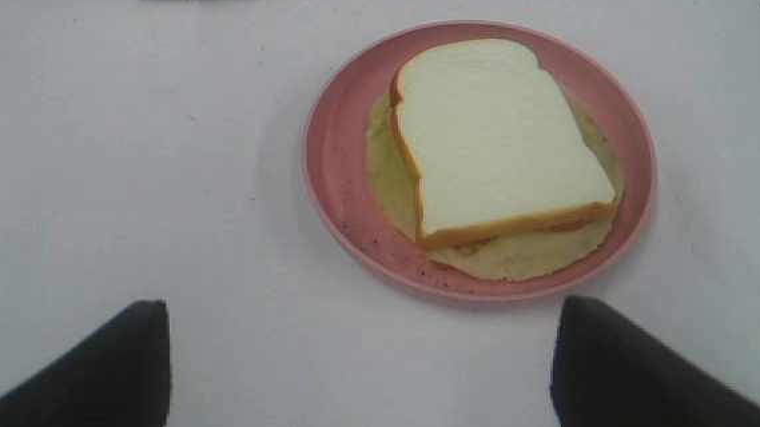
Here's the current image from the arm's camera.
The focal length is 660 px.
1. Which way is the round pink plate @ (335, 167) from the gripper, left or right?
Left.
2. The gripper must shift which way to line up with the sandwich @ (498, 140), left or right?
Right.
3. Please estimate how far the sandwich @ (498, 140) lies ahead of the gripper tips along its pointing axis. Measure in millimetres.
255 mm.
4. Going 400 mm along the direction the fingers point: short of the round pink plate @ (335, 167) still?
No.
